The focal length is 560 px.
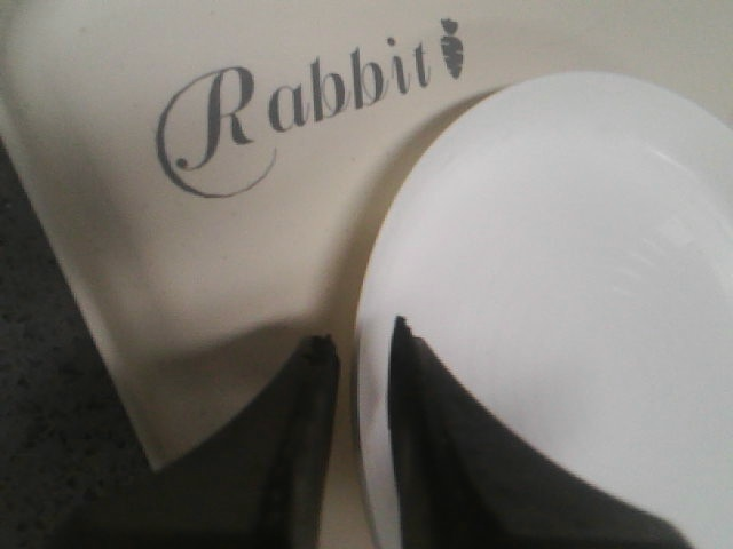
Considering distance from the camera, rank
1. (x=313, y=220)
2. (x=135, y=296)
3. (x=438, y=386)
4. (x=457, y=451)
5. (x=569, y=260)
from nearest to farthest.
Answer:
(x=457, y=451)
(x=438, y=386)
(x=135, y=296)
(x=313, y=220)
(x=569, y=260)

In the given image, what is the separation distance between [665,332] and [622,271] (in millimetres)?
24

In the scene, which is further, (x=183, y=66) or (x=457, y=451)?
(x=183, y=66)

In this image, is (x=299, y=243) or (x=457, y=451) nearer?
(x=457, y=451)

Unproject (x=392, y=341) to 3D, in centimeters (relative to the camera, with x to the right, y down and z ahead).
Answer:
(0.6, 2.3, 13.8)

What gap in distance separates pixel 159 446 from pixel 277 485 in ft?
0.214

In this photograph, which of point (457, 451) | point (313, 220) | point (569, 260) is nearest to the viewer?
point (457, 451)

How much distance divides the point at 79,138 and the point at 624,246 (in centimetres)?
16.2

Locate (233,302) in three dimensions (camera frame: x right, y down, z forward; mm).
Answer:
(-32, 13, 134)

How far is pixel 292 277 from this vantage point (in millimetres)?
141

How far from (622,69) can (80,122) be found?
0.600 ft

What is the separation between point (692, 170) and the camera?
0.640 ft

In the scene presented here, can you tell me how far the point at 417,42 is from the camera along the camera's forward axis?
0.571 ft

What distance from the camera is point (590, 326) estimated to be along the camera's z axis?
172mm

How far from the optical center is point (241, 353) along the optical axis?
13.1 centimetres

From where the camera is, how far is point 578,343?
16.9 centimetres

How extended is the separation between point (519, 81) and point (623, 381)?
0.331ft

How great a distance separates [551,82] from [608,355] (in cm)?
8.4

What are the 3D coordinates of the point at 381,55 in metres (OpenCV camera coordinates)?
(0.004, -0.058, 0.168)

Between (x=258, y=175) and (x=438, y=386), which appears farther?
(x=258, y=175)

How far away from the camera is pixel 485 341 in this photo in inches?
6.19

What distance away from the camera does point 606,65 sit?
0.207 meters

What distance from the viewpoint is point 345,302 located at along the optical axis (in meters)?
0.144
